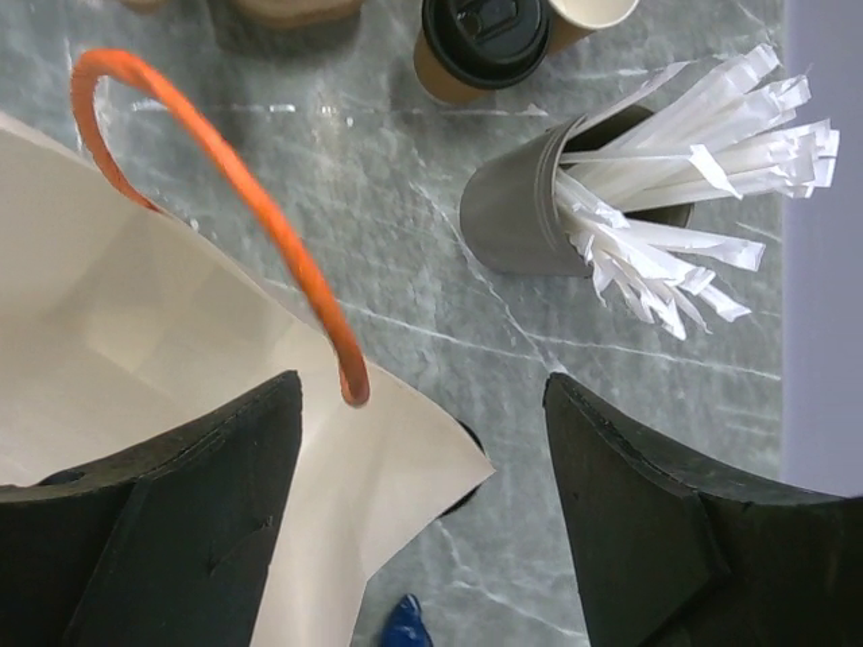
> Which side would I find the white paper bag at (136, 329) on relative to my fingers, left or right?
left
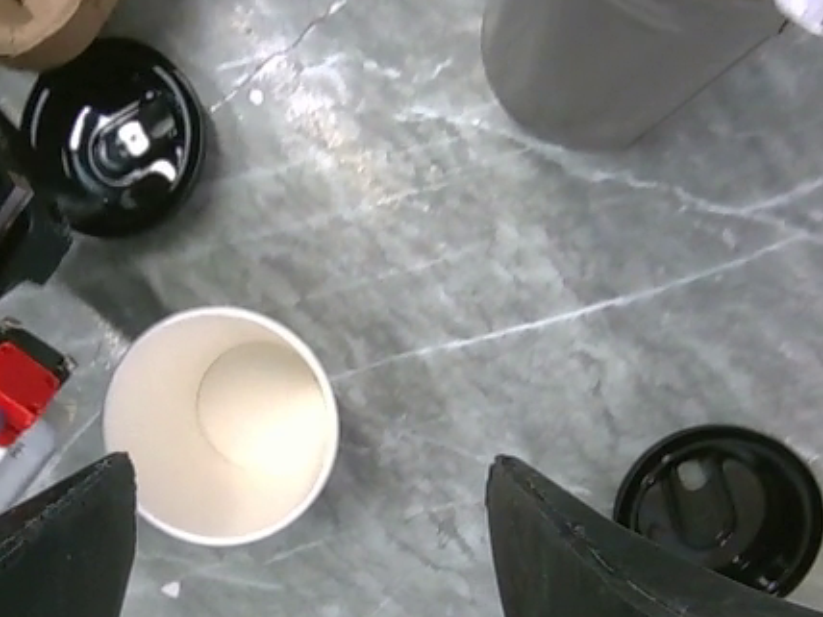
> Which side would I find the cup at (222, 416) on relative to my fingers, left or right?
left
